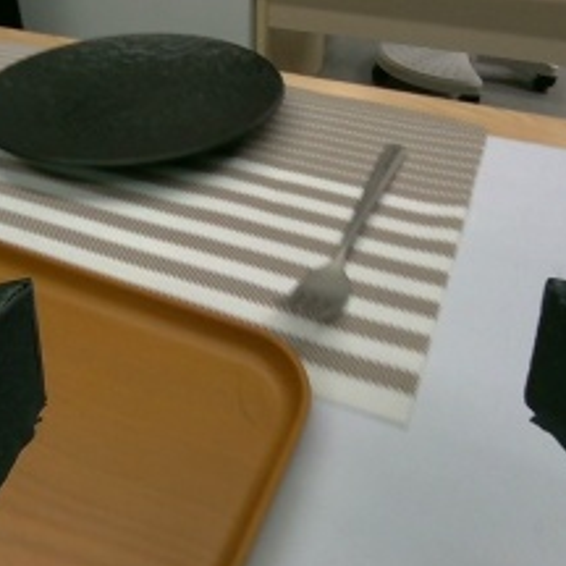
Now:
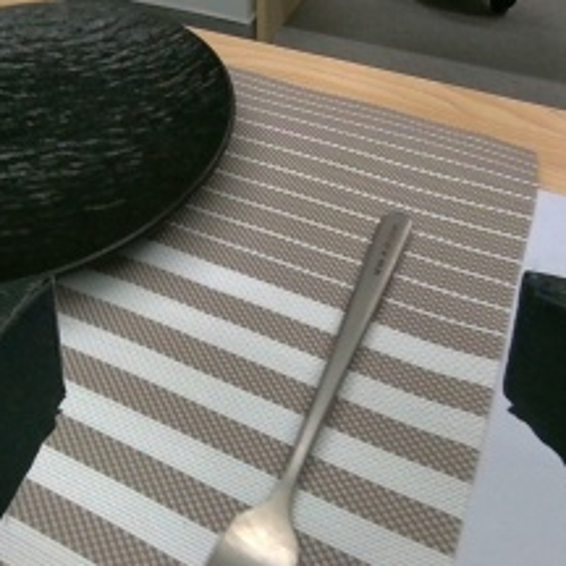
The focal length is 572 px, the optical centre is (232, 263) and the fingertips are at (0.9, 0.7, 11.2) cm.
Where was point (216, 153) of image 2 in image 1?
[274, 105]
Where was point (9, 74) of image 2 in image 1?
[120, 74]
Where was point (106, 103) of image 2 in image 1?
[191, 89]
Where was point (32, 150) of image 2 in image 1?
[143, 112]
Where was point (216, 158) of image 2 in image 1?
[268, 113]
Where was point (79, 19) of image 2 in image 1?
[166, 44]
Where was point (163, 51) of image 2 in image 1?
[229, 60]
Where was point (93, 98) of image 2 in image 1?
[181, 86]
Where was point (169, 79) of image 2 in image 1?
[235, 76]
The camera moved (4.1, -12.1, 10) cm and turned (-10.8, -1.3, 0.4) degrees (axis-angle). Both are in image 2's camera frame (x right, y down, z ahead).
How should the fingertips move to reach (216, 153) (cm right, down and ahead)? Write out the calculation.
Match in image 1: (274, 105)
Lens distortion: small
Without the rotation = (274, 105) rotated by (10.8, 1.3, -0.4) degrees = (289, -20)
Shift in y = -20 - 153 = -173 px
Pixels from centre = -20 - 263 = -283 px
Depth = (focal length * move down - pixels from centre * move ahead) / shift = (572 * (-12.1) - (-283) * 10) / (-173) = (-6921.2 - (-2830)) / (-173) = -4091.2 / (-173) = 23.6 cm
Right of the camera = (x - centre x) * depth / focal length = (216 - 232) * 23.6 / 572 = -0.7 cm
Down from the camera = (y - centre y) * depth / focal length = (153 - 263) * 23.6 / 572 = -4.5 cm
Offset = (right, down, depth) - fingertips = (-0.7, -4.5, 23.6) - (0.9, 0.7, 11.2) = (-1.6, -5.2, 12.4) cm
Is that point where the fingertips would close? no
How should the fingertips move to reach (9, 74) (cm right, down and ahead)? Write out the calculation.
Match in image 1: (120, 74)
Lens distortion: small
Without the rotation = (120, 74) rotated by (10.8, 1.3, -0.4) degrees = (123, -53)
Shift in y = -53 - 74 = -127 px
Pixels from centre = -53 - 263 = -316 px
Depth = (focal length * move down - pixels from centre * move ahead) / shift = (572 * (-12.1) - (-316) * 10) / (-127) = (-6921.2 - (-3160)) / (-127) = -3761.2 / (-127) = 29.6 cm
Right of the camera = (x - centre x) * depth / focal length = (9 - 232) * 29.6 / 572 = -11.5 cm
Down from the camera = (y - centre y) * depth / focal length = (74 - 263) * 29.6 / 572 = -9.8 cm
Offset = (right, down, depth) - fingertips = (-11.5, -9.8, 29.6) - (0.9, 0.7, 11.2) = (-12.4, -10.5, 18.4) cm
Is that point where the fingertips would close? no
